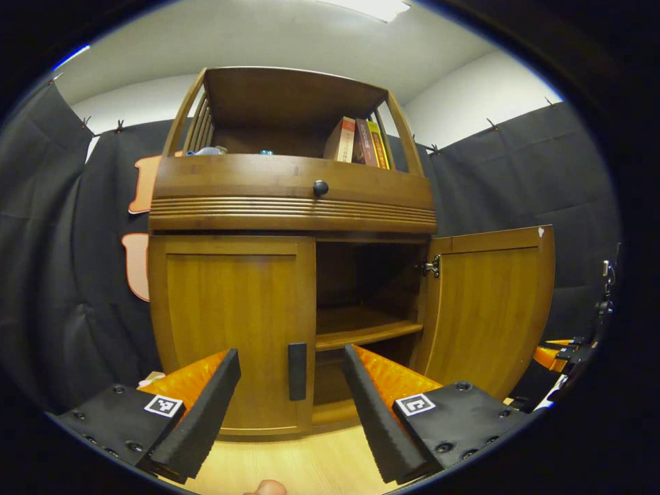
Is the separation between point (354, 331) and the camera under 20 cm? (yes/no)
No
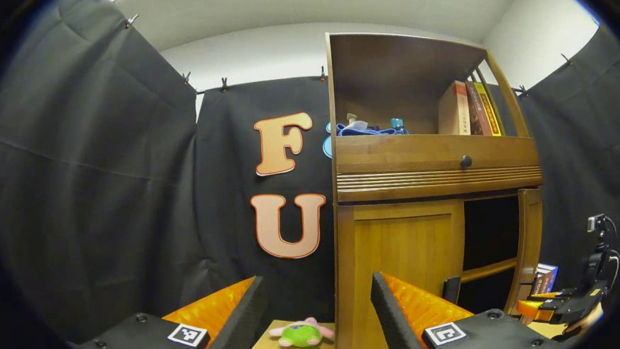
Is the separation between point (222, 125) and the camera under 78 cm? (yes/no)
No
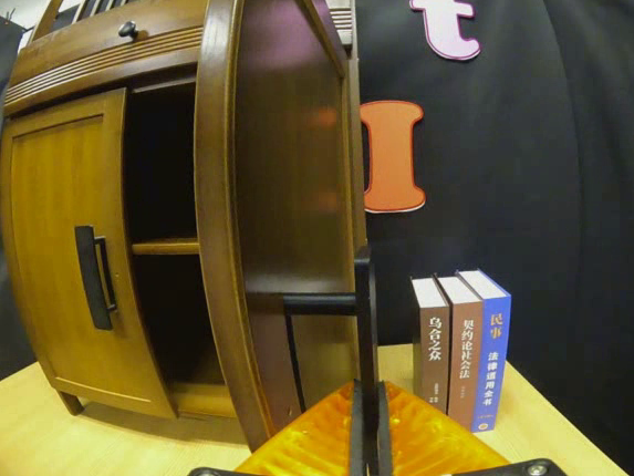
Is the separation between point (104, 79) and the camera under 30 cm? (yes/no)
No
